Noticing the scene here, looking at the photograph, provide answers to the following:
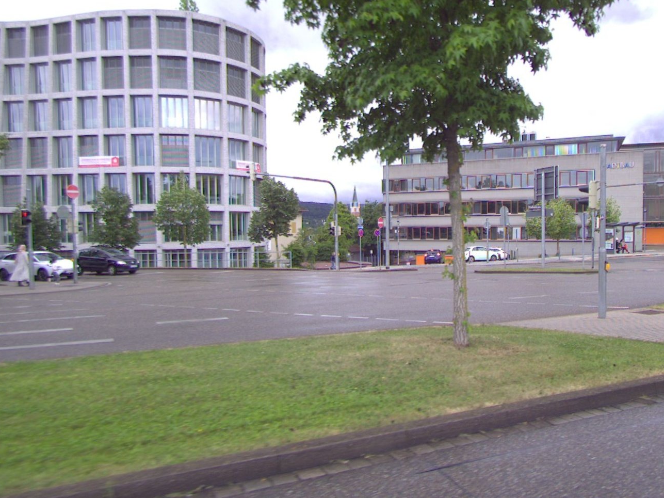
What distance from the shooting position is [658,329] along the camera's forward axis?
790 cm

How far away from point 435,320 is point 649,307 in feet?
17.6

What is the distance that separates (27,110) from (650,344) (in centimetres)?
6106

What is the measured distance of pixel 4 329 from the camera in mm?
9807

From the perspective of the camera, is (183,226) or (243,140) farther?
(243,140)

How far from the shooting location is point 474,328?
810cm

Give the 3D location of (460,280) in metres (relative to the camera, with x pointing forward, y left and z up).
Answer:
(6.77, -1.77, -0.42)

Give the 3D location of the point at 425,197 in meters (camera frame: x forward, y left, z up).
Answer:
(68.52, -12.89, 6.80)

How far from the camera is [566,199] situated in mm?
59498

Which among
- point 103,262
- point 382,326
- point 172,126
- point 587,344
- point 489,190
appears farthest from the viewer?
point 489,190

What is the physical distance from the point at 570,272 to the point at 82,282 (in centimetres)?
2077

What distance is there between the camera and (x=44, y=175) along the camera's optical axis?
176 ft

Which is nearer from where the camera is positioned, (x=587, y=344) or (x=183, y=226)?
(x=587, y=344)

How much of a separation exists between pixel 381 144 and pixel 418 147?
90 centimetres

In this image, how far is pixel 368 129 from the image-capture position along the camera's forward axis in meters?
6.86

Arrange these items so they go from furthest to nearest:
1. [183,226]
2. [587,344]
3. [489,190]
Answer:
[489,190], [183,226], [587,344]

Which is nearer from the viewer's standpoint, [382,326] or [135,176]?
[382,326]

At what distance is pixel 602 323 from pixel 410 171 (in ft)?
204

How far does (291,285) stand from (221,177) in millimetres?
37152

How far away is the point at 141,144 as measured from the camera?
51970 mm

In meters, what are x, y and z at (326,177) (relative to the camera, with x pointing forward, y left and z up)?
(31.40, 0.26, 4.20)

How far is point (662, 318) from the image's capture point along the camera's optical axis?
29.6 feet

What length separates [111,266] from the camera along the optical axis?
30531 mm
